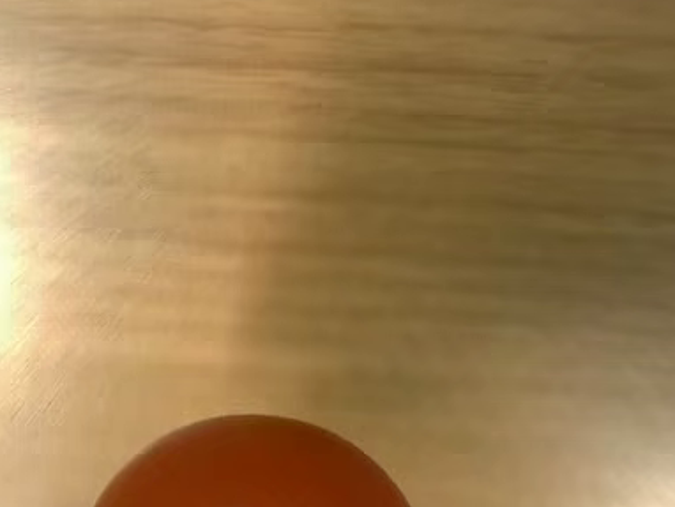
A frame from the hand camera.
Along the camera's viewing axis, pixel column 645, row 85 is 11.9 cm out.
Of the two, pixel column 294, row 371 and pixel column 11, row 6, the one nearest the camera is pixel column 11, row 6.
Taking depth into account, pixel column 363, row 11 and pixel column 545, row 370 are 7.4 cm apart.
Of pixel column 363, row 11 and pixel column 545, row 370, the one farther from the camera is pixel column 545, row 370.
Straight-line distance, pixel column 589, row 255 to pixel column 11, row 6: 10.5 cm.
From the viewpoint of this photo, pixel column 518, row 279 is 12.9 cm away.
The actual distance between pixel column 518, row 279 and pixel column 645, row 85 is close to 3.7 cm.
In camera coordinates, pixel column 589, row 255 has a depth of 12.8 cm.
